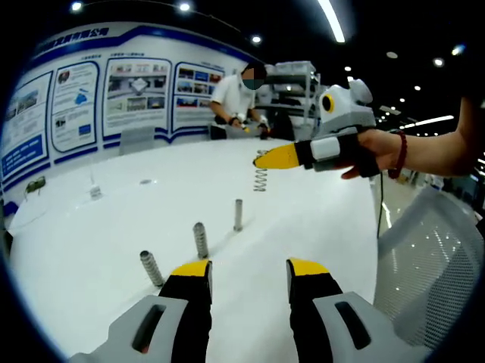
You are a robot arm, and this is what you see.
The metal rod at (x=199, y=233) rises 6 cm from the tabletop.
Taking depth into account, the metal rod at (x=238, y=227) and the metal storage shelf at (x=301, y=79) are 270 cm apart.
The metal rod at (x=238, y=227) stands 6 cm high.
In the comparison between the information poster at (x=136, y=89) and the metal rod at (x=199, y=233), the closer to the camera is the metal rod.
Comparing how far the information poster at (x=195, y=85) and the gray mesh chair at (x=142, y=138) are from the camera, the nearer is the gray mesh chair.
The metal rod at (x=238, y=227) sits 27 cm from the camera.
